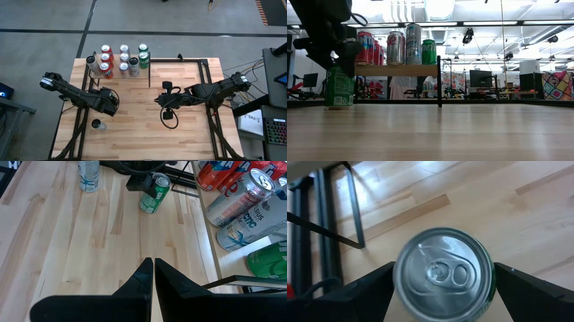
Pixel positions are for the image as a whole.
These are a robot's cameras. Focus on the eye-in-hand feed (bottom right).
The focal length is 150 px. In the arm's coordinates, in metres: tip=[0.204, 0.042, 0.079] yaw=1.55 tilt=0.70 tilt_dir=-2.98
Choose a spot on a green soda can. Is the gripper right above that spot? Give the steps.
Green soda can: at (443, 272)
Where the gripper would land: (444, 267)
Gap right in the picture ≈ 0.001 m
Gap up in the picture ≈ -0.007 m
Picture right, in the arm's axes = (cos(yaw), sin(yaw)) = (cos(1.55), sin(1.55)) = (0.021, 1.000)
Picture up, in the arm's axes = (-sin(yaw), cos(yaw)) = (-1.000, 0.021)
Move = gap right × picture right + gap up × picture up = 0.001 × (0.021, 1.000) + (-0.007) × (-1.000, 0.021) = (0.007, 0.001) m
Goal = tip + move = (0.204, 0.042) + (0.007, 0.001) = (0.211, 0.043) m
Length of the move = √(0.007² + 0.001²) = 0.007 m
Lined up (within 0.02 m)? 0.007 < 0.02, so yes
